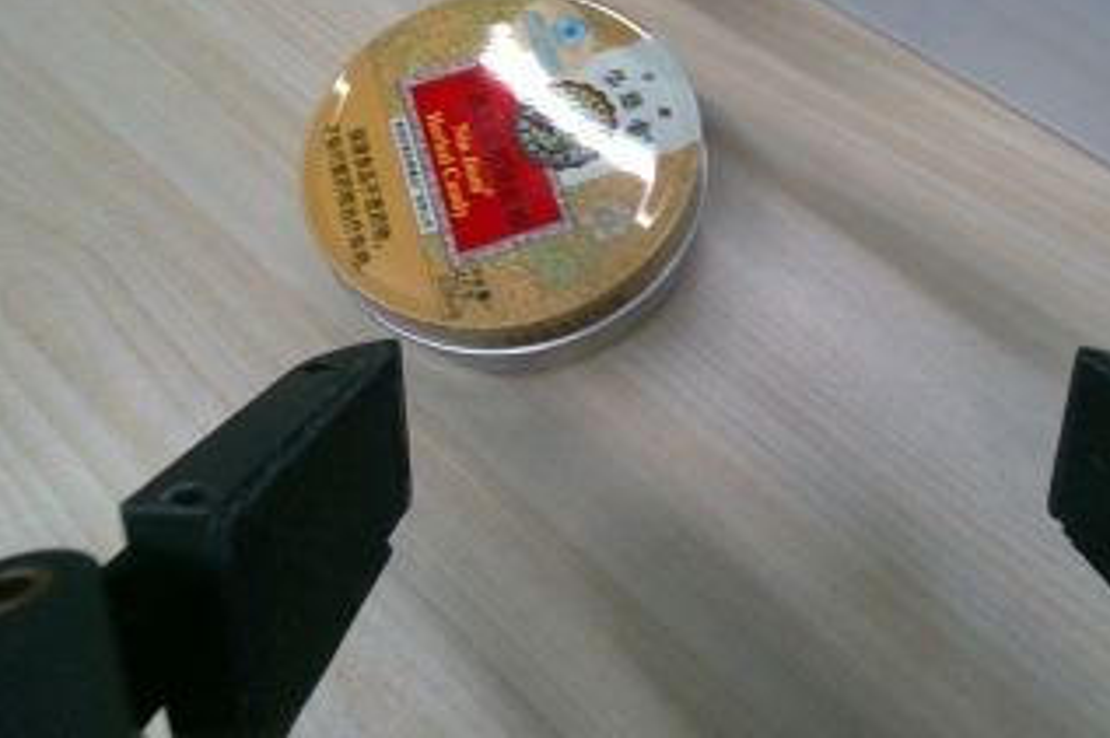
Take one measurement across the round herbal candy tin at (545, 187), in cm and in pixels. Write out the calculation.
True size ≈ 6.9 cm
Edge pixels: (324, 102), (686, 241)
Apparent size = √((686 − 324)² + (241 − 102)²) = 388 px
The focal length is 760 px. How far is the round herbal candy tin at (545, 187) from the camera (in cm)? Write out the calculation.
Depth = focal length × true size ÷ apparent size = 760 × 6.9 ÷ 388 = 13.5 cm
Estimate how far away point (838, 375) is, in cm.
13.8
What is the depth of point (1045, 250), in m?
0.146
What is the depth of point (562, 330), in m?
0.123
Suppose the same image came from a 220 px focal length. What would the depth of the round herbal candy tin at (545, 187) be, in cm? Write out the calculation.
Depth = focal length × true size ÷ apparent size = 220 × 6.9 ÷ 388 = 3.9 cm
